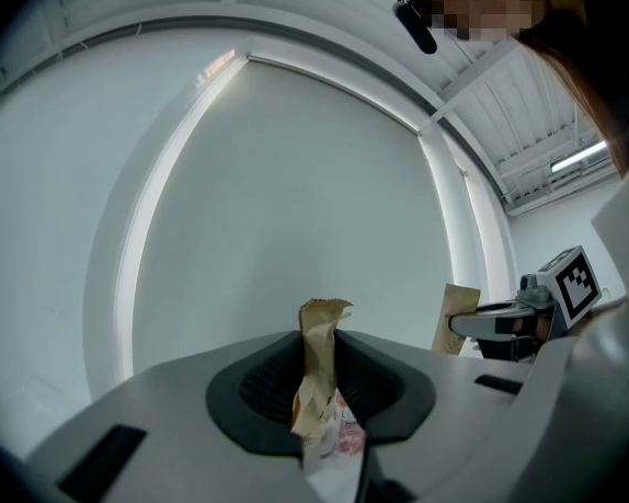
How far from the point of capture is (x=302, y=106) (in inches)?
30.69

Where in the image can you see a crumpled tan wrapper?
(320, 340)

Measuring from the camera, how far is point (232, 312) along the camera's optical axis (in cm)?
44.3

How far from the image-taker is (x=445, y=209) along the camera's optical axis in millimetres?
1112

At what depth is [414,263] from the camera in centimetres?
80.6

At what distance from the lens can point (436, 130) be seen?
3.927 ft

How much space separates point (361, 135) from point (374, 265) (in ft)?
2.744

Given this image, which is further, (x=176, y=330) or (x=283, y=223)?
(x=283, y=223)

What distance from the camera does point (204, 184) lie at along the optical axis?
1.609ft

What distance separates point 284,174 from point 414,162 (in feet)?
3.688

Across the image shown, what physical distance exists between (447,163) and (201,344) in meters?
1.972

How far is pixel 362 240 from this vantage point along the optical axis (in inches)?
27.23

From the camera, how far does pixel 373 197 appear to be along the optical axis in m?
0.789

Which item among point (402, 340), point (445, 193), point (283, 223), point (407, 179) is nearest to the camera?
point (283, 223)

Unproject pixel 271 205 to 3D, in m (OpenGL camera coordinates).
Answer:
(-0.155, 0.165, -0.570)

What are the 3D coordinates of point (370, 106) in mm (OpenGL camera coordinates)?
(482, 1256, -1117)

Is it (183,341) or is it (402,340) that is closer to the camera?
(183,341)

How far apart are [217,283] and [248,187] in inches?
13.47
